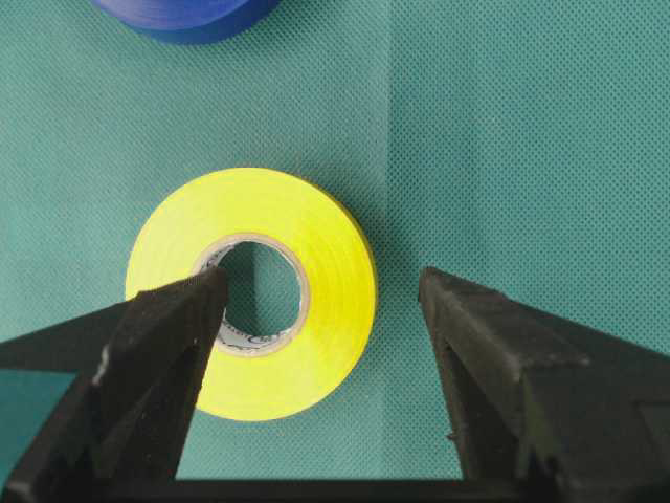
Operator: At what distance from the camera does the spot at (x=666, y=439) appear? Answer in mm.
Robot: Around 78 mm.
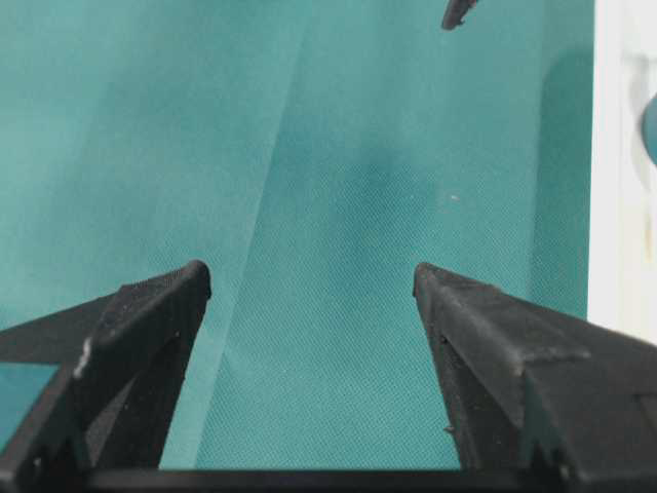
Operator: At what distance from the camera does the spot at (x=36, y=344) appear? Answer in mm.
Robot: Around 96 mm.
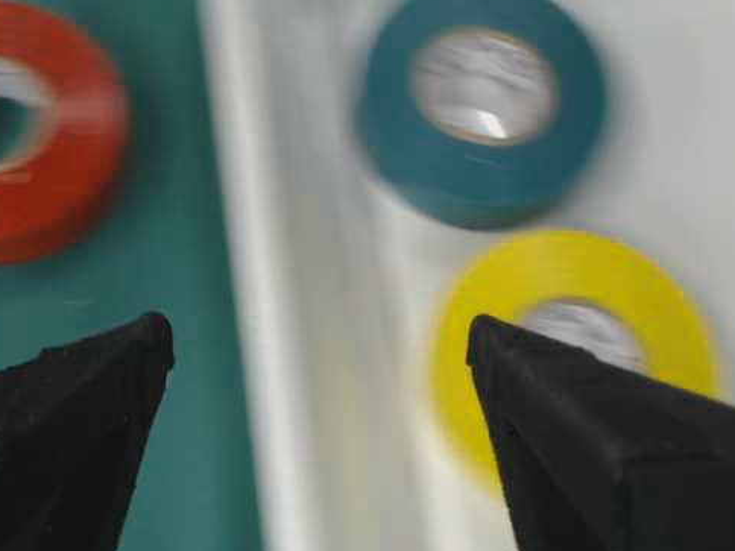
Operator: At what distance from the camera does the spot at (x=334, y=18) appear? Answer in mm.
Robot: Around 304 mm.
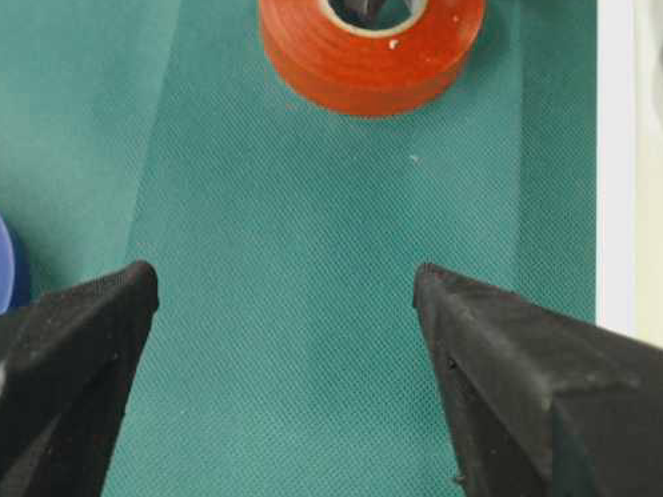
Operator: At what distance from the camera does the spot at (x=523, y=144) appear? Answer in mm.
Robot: Around 286 mm.
